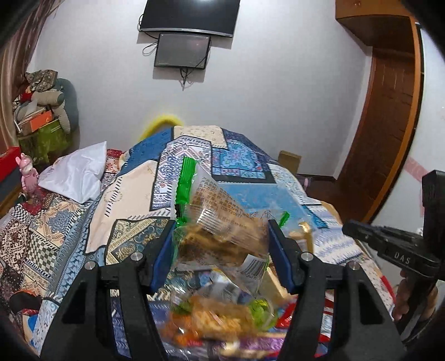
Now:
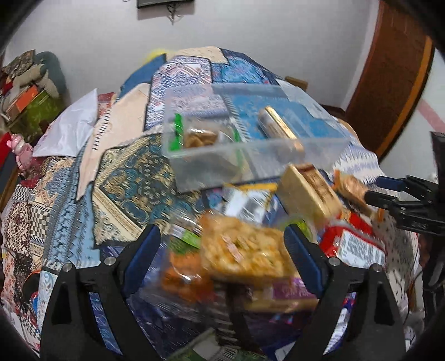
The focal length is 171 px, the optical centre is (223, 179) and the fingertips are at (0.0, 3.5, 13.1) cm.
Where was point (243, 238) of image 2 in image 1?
[222, 310]
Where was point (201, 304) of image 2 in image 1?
[190, 347]
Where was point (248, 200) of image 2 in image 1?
[228, 284]
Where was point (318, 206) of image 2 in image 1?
[278, 290]
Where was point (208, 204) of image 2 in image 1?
[199, 282]
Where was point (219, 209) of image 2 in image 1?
[207, 287]
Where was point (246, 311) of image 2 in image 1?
[221, 354]
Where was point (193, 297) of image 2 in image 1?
[185, 342]
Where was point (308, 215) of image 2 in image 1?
[270, 296]
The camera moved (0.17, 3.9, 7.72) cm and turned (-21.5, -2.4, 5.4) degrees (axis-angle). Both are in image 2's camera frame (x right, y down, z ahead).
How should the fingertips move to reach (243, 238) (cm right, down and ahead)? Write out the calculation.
Same point in image 1: (222, 310)
Lens distortion: too large to triangulate
Estimated depth ≈ 11.5 cm
Right of the camera ≈ 1.5 cm
Down from the camera ≈ 4.2 cm
Offset = (right, down, depth) − fingertips = (1.5, 4.2, 11.5) − (0.0, 3.5, 13.1) = (1.5, 0.7, -1.6) cm
If I closed now, would that point be between the fingertips? yes
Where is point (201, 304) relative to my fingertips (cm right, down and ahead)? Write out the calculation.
Same point in image 1: (190, 347)
Lens distortion: too large to triangulate
Estimated depth ≈ 12.4 cm
Right of the camera ≈ -1.9 cm
Down from the camera ≈ 11.4 cm
Offset = (right, down, depth) − fingertips = (-1.9, 11.4, 12.4) − (0.0, 3.5, 13.1) = (-1.9, 7.9, -0.7) cm
If I closed now, would that point be between the fingertips? no
